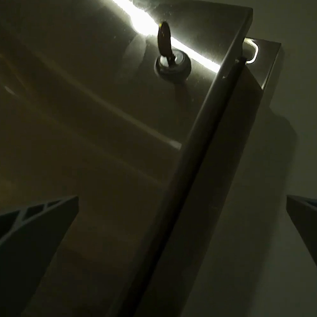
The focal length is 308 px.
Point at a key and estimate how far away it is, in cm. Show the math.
Location: (164, 40)
Edges: (161, 23), (168, 61)
Apparent span = sqrt((168 - 161)^2 + (61 - 23)^2) = 39 px
Real span ≈ 2.4 cm
Distance from the camera = focal length * real span / apparent span = 308 * 2.4 / 39 = 19.0 cm
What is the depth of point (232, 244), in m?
0.184
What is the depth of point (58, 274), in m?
0.133
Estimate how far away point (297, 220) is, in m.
0.103
